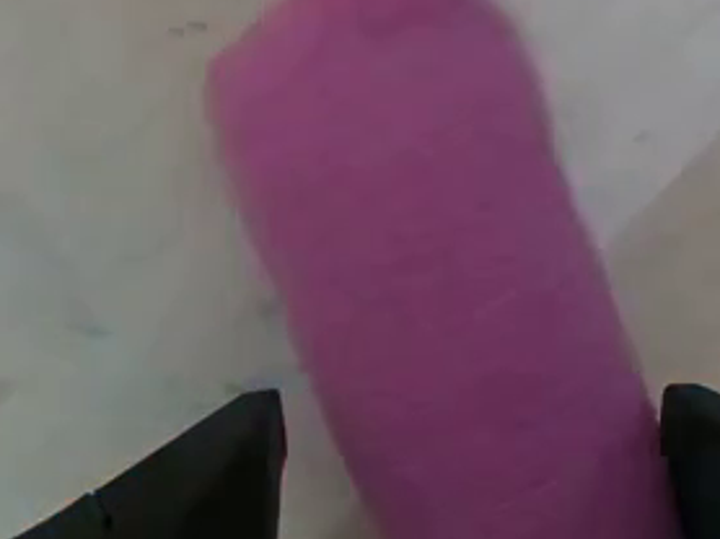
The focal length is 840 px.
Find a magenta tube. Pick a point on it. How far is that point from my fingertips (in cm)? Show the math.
Where the fingertips would meet: pixel (476, 415), depth ≈ 11.0 cm
Magenta tube: pixel (454, 364), depth ≈ 10.6 cm
Ahead = object depth - fingertip depth = 10.6 - 11.0 = -0.4 cm
Right of the fingertips ≈ -0.3 cm
Down from the fingertips ≈ -0.7 cm
Straight-line distance = sqrt(ahead^2 + right^2 + down^2) = sqrt((-0.4)^2 + (-0.3)^2 + (-0.7)^2) = 0.9 cm
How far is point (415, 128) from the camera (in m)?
0.108
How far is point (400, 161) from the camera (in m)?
0.108
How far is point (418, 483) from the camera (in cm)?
10.8
